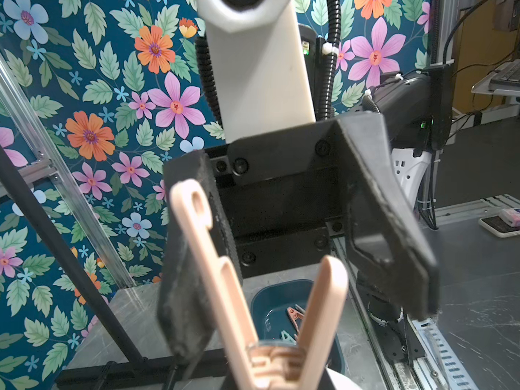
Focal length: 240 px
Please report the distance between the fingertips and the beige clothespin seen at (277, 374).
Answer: approx. 30 millimeters
